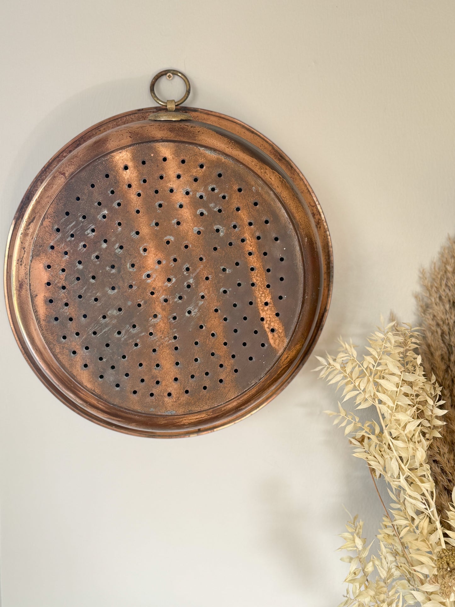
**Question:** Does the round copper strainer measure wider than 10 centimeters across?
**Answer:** Yes

